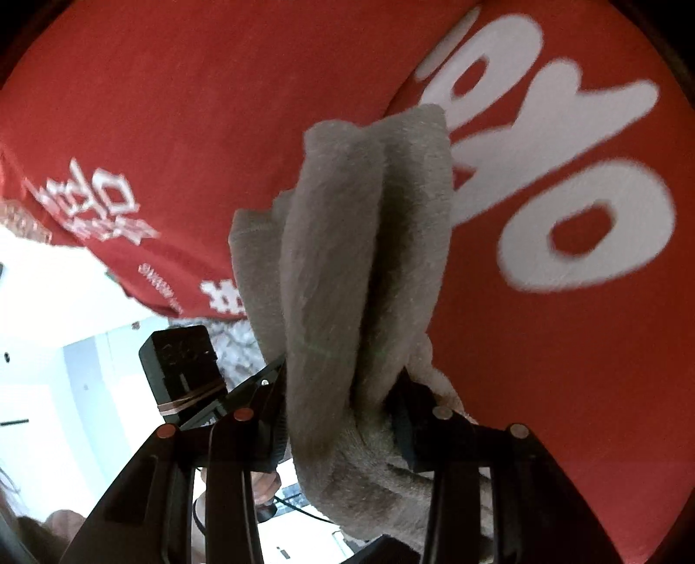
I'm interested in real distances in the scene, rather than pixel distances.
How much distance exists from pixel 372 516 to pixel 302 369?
9.3cm

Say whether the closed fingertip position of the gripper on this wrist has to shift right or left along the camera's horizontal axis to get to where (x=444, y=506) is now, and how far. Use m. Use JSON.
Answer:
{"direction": "right", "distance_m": 0.025}

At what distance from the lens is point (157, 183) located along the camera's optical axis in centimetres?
25.3

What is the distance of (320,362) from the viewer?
0.084m

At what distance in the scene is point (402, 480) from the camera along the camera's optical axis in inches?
3.89

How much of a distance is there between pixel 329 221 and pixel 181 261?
0.550 meters

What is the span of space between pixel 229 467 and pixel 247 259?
4.32 inches

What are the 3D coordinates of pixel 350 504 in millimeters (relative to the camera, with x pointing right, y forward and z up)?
(5, 102, -101)

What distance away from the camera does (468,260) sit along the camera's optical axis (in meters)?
0.164

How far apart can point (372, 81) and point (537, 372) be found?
24.6 centimetres

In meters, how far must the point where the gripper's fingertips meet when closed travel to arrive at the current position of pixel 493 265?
0.112

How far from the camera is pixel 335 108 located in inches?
7.68

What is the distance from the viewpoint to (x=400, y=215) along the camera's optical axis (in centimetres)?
8.8

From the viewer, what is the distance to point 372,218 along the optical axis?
0.084 m

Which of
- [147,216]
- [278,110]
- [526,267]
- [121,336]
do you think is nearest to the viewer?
[526,267]

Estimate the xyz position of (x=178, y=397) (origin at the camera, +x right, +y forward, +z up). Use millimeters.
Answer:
(-154, 210, -96)

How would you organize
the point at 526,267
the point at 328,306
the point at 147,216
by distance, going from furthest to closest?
1. the point at 147,216
2. the point at 526,267
3. the point at 328,306

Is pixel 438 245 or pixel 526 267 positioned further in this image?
pixel 526 267

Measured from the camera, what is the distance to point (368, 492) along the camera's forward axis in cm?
10.4

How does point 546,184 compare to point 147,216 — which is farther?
point 147,216

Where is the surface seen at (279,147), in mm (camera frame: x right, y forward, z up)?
(-60, 233, 151)

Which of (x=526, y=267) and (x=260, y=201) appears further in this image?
(x=260, y=201)

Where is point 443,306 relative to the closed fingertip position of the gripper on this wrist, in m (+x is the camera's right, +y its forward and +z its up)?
(0.076, 0.059, 0.029)

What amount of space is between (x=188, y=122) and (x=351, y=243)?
0.228 meters

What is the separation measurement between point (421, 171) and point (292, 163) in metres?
0.222

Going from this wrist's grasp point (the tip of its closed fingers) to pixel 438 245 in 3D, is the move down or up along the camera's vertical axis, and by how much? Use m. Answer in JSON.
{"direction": "up", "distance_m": 0.055}

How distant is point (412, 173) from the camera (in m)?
0.082
